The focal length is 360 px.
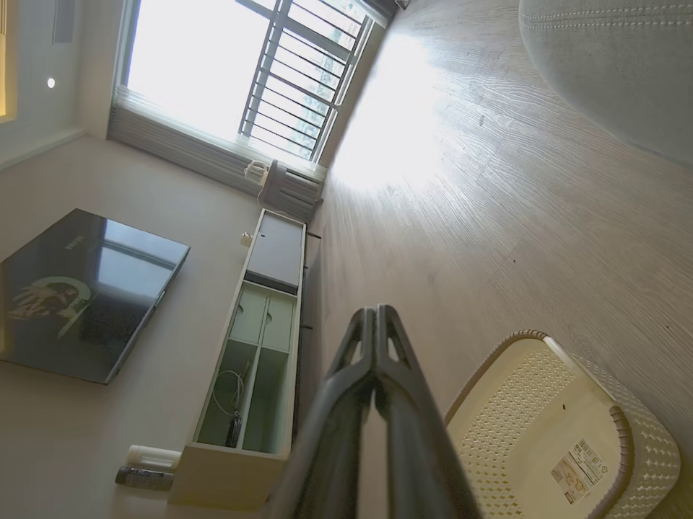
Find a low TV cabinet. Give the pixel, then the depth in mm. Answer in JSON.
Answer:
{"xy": [258, 360], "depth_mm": 1627}

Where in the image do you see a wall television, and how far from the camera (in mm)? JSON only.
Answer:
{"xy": [55, 295], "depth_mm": 1741}

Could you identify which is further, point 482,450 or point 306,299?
point 306,299

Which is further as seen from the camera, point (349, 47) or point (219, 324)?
point (349, 47)

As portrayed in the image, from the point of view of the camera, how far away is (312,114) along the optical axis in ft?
11.473

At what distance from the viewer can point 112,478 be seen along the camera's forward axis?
4.285 feet

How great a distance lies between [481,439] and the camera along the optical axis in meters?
0.518

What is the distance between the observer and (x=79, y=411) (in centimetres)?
143.6

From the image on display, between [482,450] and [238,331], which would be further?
[238,331]

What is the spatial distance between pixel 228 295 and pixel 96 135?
227.5 centimetres

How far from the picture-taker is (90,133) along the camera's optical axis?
10.786ft

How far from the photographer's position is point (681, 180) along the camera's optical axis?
0.457m

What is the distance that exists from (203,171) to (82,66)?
1243 mm

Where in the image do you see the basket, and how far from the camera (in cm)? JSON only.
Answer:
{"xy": [533, 404], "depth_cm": 49.1}

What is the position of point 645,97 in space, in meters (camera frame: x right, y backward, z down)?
(0.231, -0.253, -0.126)

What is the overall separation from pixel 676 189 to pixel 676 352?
22.9 centimetres

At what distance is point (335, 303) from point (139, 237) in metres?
1.327

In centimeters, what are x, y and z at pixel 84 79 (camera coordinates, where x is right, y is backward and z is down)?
(-221.7, -308.9, -152.5)

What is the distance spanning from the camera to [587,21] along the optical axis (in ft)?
0.832

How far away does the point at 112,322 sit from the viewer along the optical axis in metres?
1.729
